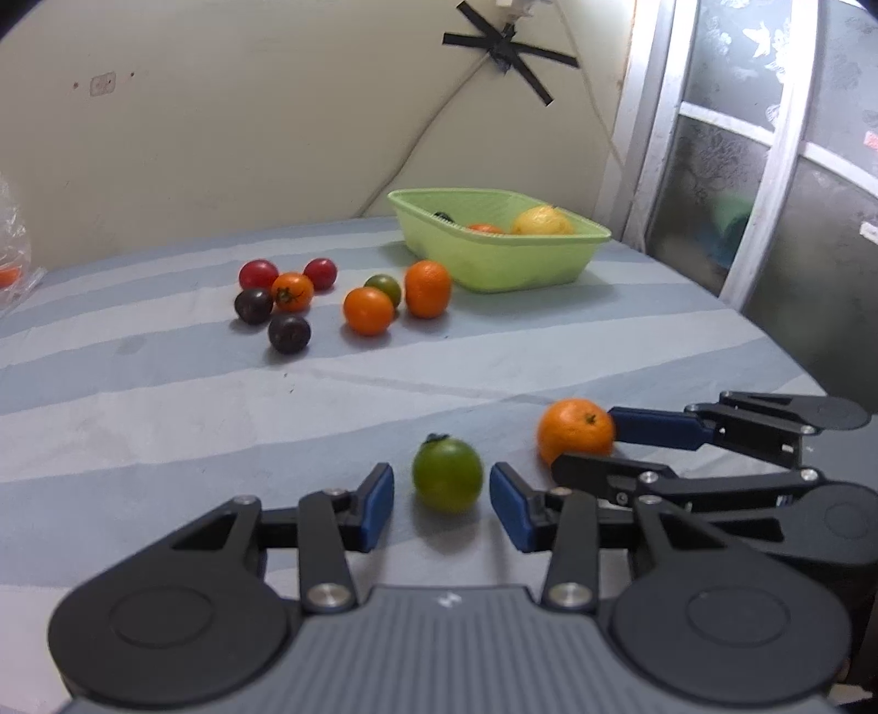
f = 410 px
greater camera distance (the light green basket, the green tomato) ... light green basket
the green tomato_width (mm) ... 28
estimated depth of the yellow fruit (mm) ... 336
Euclidean distance the yellow fruit at pixel x=542, y=221 to the light green basket at pixel x=500, y=242 (mm) ... 89
